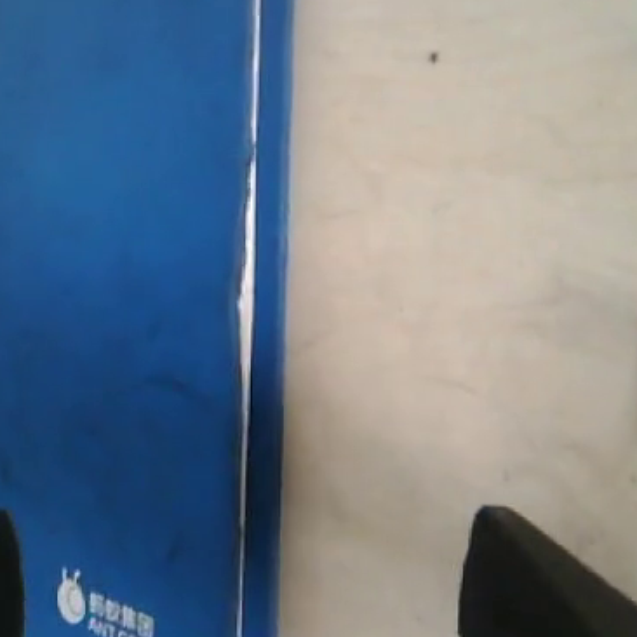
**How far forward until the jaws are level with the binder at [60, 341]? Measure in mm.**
76

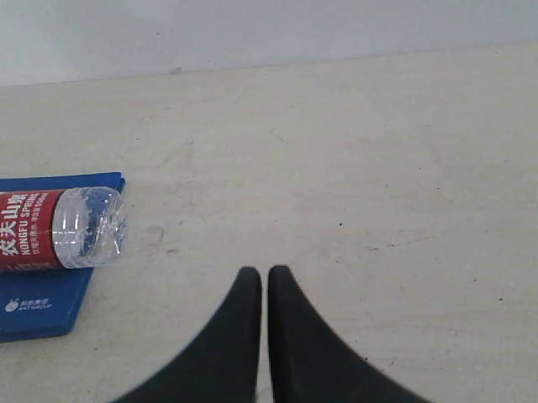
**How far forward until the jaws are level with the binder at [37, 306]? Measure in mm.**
165

